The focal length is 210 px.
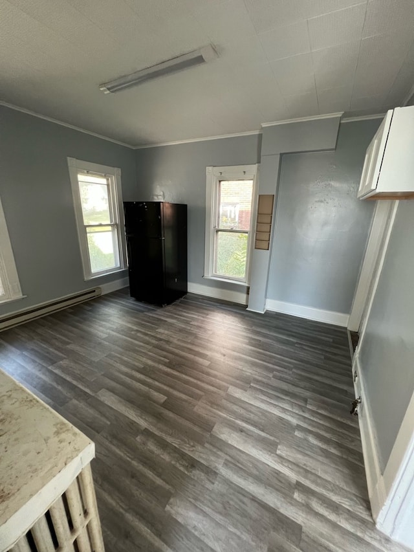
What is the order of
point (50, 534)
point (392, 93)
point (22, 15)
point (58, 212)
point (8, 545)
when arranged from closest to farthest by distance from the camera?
point (8, 545) → point (50, 534) → point (22, 15) → point (392, 93) → point (58, 212)

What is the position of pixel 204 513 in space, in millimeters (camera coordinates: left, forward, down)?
(15, 1117, 1237)

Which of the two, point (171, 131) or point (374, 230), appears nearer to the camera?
point (374, 230)

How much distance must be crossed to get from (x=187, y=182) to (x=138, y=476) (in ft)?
11.8

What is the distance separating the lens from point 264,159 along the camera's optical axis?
9.25 ft

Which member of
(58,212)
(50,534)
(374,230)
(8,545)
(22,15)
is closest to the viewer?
(8,545)

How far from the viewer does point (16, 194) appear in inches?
101

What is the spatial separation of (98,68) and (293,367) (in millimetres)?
3165

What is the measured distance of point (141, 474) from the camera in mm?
1272

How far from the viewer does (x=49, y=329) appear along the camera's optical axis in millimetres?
2680

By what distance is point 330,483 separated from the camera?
49.5 inches

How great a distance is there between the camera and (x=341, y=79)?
177 cm

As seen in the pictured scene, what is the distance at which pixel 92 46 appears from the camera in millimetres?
1514

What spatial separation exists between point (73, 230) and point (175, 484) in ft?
10.8

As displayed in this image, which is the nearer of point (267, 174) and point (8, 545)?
point (8, 545)

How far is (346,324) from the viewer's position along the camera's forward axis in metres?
2.93

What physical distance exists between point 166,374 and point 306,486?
1274mm

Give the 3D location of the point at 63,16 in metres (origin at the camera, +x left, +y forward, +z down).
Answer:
(0.86, 1.28, -1.55)

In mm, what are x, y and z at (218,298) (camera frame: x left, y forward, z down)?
(-212, 3807, 402)

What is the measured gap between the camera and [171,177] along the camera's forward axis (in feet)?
12.3

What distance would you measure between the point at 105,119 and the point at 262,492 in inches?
154

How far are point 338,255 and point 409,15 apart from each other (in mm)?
2094
